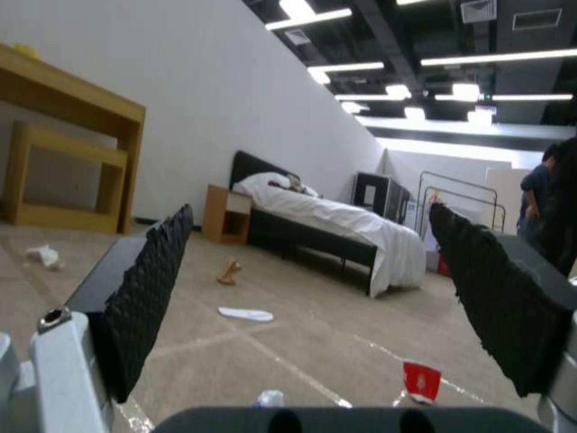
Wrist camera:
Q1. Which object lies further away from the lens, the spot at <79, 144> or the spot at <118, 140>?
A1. spot at <118, 140>

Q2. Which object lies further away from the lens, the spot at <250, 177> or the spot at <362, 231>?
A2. spot at <250, 177>

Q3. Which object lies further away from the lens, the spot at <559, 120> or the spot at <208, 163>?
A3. spot at <559, 120>

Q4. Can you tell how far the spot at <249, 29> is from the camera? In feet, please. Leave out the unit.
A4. 12.0

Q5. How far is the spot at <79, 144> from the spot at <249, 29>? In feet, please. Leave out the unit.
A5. 7.7

